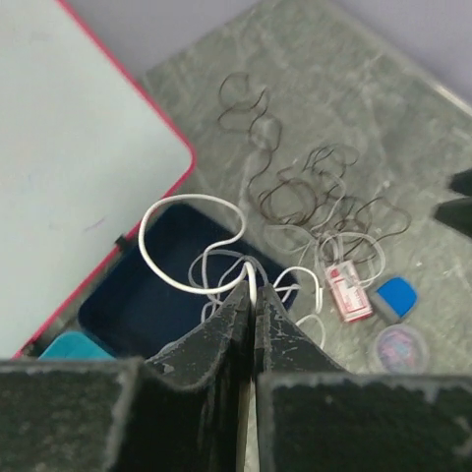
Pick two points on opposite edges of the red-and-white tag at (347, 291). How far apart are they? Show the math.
Physical span ≈ 7.1 cm
Endpoints: (337, 264), (358, 318)
Apparent span = √((358 - 337)² + (318 - 264)²) = 58 px
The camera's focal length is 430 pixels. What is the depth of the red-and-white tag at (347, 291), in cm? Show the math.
Depth = focal length × physical span / apparent span = 430 × 7.1 / 58 = 52.6 cm
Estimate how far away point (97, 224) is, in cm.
49.0
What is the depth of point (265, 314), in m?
0.108
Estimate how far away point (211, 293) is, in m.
0.519
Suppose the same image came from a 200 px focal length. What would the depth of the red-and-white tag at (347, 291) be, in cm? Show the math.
Depth = focal length × physical span / apparent span = 200 × 7.1 / 58 = 24.5 cm
